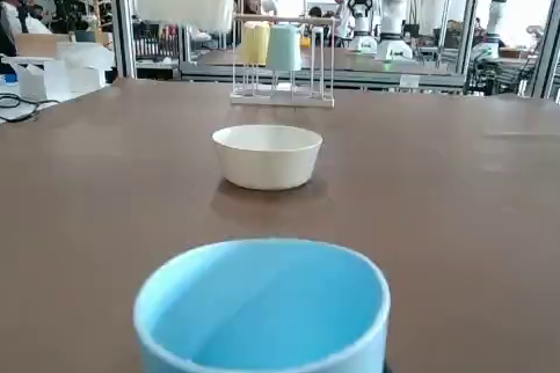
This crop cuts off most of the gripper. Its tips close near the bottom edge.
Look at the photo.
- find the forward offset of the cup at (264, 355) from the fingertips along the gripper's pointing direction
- Roughly 0.7 centimetres.
